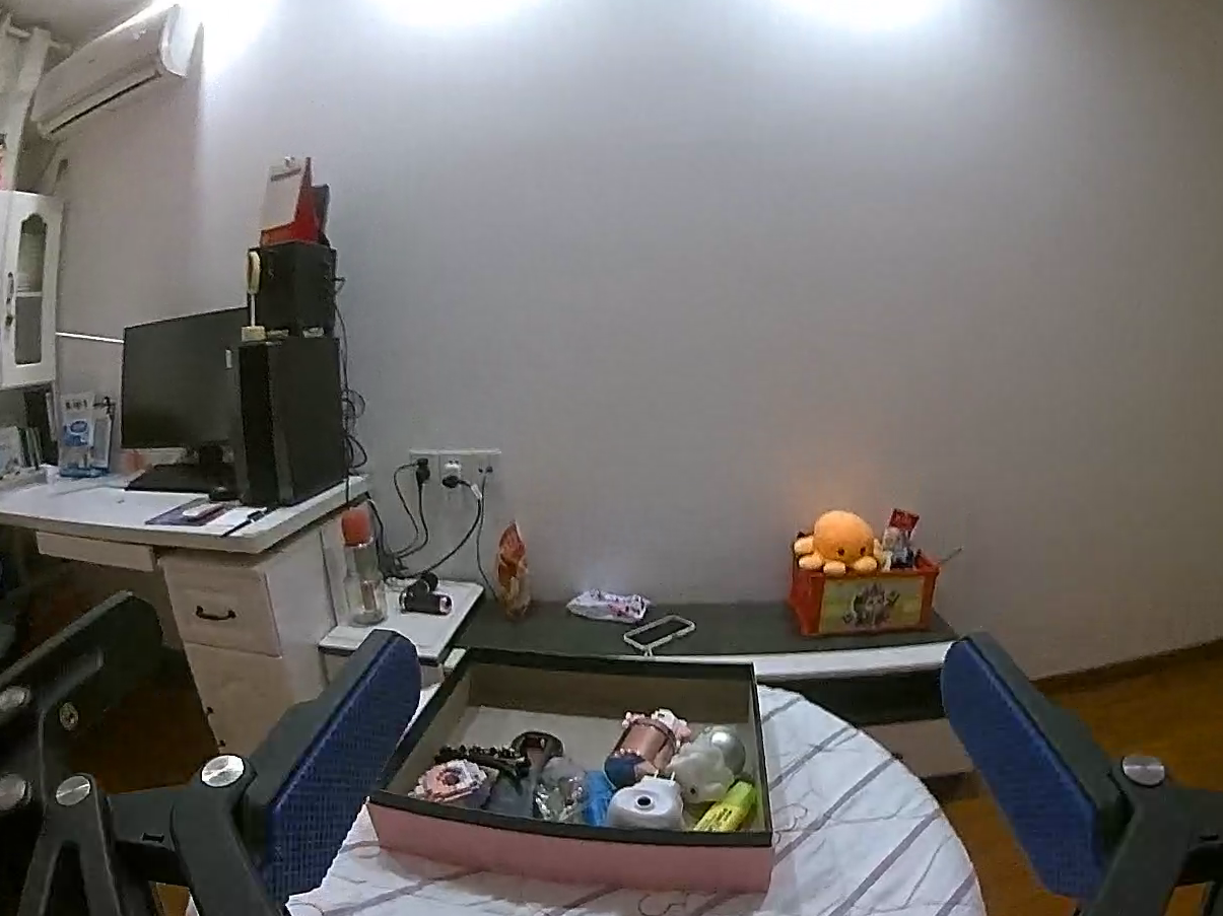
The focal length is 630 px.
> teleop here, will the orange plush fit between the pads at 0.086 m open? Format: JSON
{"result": false}
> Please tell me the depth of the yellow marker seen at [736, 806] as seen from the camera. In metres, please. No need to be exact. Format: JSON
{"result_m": 0.41}
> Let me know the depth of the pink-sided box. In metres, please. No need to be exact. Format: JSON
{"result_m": 0.56}
